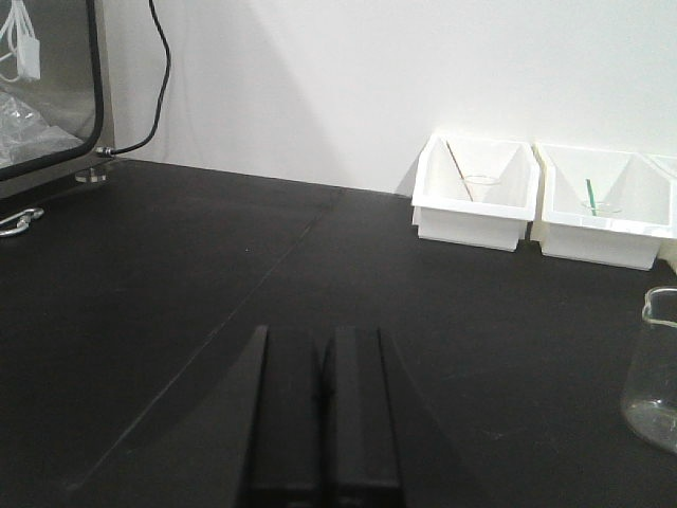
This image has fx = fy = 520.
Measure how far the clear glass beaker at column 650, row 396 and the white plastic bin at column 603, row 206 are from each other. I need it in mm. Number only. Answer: 527
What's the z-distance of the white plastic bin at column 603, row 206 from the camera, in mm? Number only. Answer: 831
